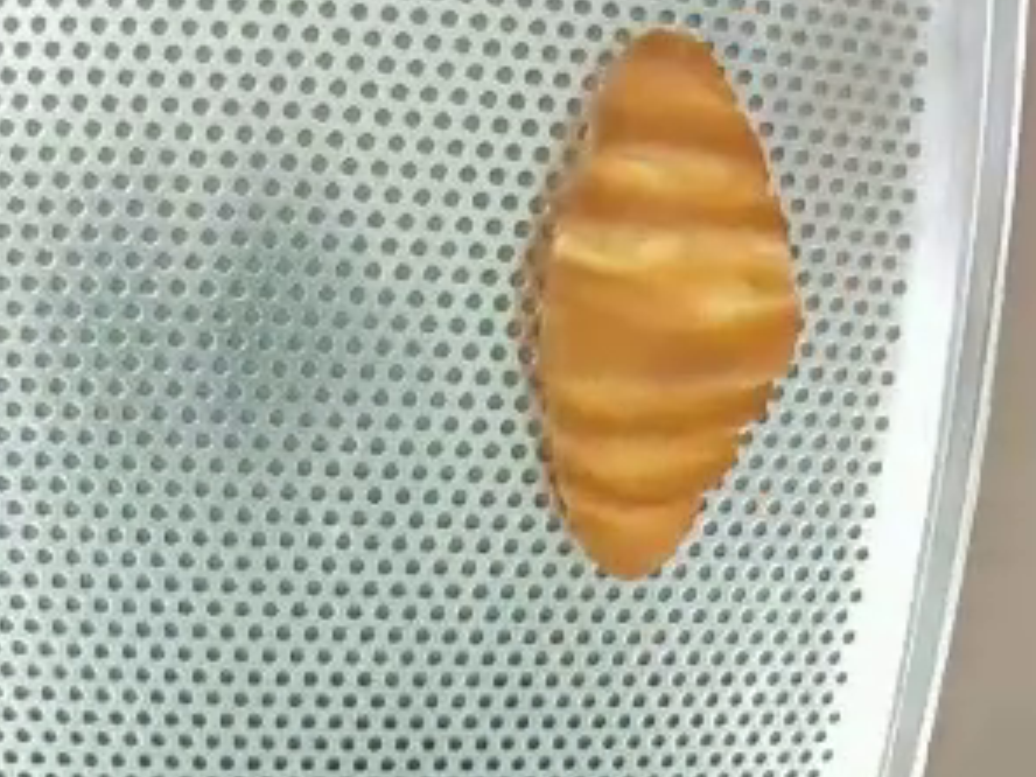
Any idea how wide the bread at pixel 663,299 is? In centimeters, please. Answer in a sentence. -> The bread at pixel 663,299 has a width of 7.1 centimeters.
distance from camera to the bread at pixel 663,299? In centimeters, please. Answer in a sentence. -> The range from the camera to the bread at pixel 663,299 is 30.7 centimeters.
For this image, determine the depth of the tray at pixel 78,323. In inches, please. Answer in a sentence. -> The depth of the tray at pixel 78,323 is 13.1 inches.
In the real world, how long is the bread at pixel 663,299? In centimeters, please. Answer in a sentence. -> The longest visible dimension of the bread at pixel 663,299 is 12.8 centimeters.
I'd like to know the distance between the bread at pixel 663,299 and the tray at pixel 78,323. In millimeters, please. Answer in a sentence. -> The actual distance between the bread at pixel 663,299 and the tray at pixel 78,323 is close to 155 millimeters.
